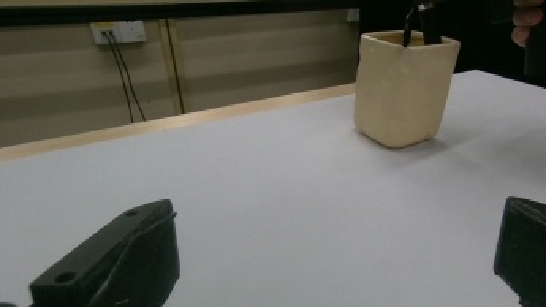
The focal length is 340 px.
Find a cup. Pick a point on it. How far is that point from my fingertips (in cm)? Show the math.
Where the fingertips would meet: pixel (332, 212), depth ≈ 11.4 cm
Cup: pixel (404, 78), depth ≈ 33.1 cm
Forward = object depth − fingertip depth = 33.1 − 11.4 = 21.7 cm
Right of the fingertips ≈ 8.9 cm
Down from the fingertips ≈ -11.6 cm
Straight-line distance = √(forward² + right² + down²) = √(21.7² + 8.9² + (-11.6)²) = 26.2 cm
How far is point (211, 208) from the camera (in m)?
0.288
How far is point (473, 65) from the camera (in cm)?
113.3
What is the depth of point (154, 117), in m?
1.443
